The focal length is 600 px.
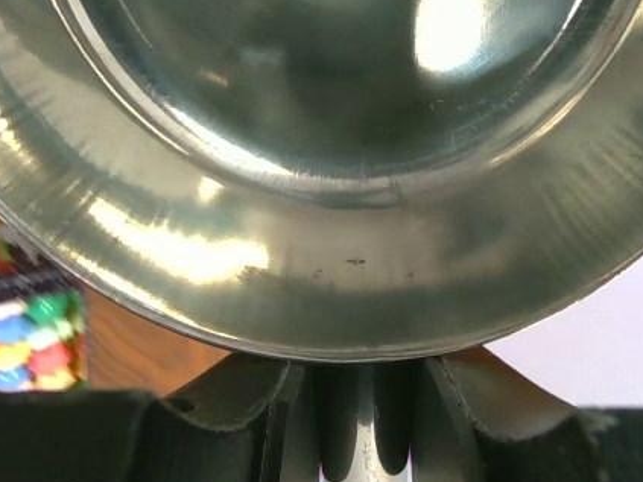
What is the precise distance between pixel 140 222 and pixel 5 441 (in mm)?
62

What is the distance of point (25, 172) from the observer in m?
0.087

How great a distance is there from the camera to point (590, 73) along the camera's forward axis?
0.099 m

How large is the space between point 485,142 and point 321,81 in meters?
0.031

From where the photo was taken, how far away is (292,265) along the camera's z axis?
99 mm

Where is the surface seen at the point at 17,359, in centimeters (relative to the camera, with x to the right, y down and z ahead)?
(-17.4, 6.8, 35.9)

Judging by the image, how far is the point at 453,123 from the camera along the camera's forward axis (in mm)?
105

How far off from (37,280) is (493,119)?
25.6 centimetres

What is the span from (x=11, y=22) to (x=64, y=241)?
1.31 inches

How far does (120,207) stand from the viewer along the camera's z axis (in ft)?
0.311

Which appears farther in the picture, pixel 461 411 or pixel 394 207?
pixel 394 207

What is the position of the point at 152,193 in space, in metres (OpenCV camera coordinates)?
(-0.027, -0.008, 0.098)

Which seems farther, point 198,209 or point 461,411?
point 198,209

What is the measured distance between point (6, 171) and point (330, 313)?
0.050m

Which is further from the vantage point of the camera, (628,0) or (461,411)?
(628,0)

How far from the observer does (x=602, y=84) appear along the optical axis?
0.098 meters

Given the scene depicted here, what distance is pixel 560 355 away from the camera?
0.565 m

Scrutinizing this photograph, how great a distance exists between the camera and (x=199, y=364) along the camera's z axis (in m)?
0.485

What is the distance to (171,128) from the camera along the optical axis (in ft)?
0.343

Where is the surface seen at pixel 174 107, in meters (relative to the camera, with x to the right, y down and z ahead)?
(-0.025, -0.023, 0.105)
